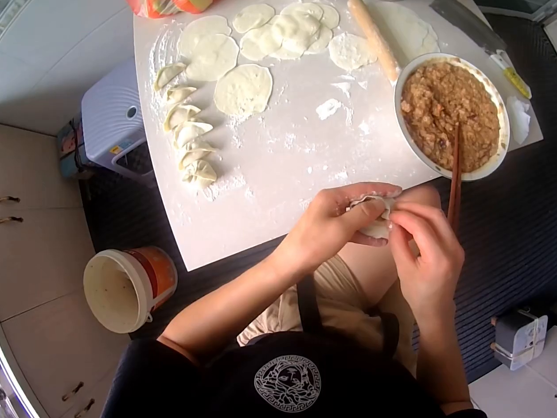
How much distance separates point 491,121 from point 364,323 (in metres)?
0.411

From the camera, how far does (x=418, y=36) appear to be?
41.0 cm

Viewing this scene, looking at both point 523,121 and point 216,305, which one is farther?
point 523,121

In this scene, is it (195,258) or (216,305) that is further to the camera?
(195,258)

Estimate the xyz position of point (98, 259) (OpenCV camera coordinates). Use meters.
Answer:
(-0.692, 0.170, 0.856)

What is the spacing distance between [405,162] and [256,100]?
0.275 metres

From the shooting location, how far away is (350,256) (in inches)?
17.68

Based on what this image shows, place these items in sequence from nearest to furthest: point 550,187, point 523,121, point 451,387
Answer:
1. point 451,387
2. point 523,121
3. point 550,187

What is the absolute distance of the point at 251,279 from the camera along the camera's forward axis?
26.9cm

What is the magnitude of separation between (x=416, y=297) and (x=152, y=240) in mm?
1272

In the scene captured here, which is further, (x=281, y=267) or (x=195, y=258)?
(x=195, y=258)

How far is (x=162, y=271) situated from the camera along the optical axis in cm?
101.1

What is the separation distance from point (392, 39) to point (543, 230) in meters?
1.385

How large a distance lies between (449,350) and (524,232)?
1249mm

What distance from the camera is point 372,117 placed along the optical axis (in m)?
0.425

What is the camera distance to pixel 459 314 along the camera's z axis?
3.155 feet

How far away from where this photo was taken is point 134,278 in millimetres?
812

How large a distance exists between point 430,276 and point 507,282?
122.6 centimetres

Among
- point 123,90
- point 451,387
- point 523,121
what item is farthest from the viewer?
point 123,90

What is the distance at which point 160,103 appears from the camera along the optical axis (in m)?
0.464

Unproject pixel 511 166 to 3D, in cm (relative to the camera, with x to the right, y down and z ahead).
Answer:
(118.0, -25.2, 101.9)

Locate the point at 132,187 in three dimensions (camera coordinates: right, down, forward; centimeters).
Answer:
(-70.9, -11.1, 117.9)

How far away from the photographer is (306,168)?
43.6cm
